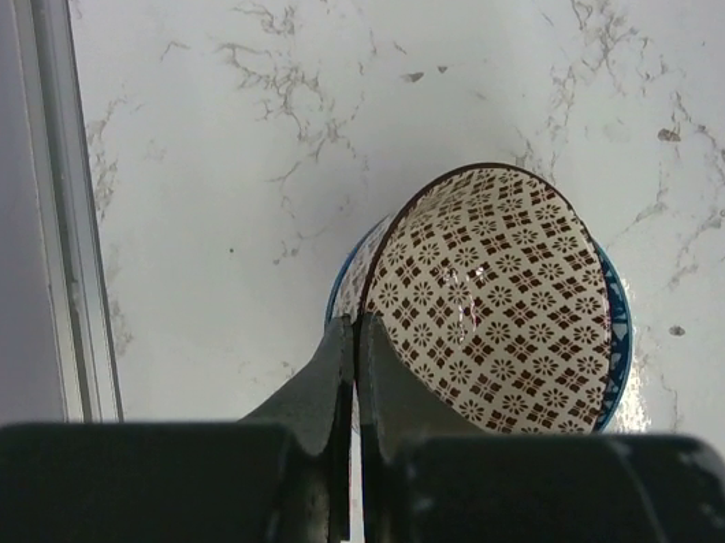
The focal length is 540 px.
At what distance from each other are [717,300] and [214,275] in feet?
0.808

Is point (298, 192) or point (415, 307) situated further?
point (298, 192)

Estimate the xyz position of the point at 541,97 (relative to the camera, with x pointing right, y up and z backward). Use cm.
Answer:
(8.7, 8.5, -25.9)

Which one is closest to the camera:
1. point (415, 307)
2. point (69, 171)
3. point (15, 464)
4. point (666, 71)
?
point (15, 464)

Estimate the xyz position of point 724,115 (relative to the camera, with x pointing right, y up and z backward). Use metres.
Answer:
(0.174, 0.075, -0.252)

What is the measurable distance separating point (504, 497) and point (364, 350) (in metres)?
0.083

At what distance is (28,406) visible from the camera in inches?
11.90

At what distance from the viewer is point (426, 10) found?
0.262 m

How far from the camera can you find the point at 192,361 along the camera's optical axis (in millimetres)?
274

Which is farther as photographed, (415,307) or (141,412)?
(141,412)

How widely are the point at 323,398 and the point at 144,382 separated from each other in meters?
0.219

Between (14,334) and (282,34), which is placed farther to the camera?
(14,334)

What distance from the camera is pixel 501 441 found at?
34 mm

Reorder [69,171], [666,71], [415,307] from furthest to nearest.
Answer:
1. [69,171]
2. [666,71]
3. [415,307]

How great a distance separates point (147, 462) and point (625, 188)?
0.269 meters

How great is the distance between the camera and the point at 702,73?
0.253 m

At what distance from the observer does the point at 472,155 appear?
0.858ft

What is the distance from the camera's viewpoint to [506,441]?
0.034 meters

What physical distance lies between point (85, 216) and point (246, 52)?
0.124 m

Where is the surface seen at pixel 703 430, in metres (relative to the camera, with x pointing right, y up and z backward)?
(0.164, -0.076, -0.256)

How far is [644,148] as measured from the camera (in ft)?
0.838

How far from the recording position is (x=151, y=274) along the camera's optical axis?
0.900ft

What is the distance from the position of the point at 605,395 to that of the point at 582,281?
42 millimetres
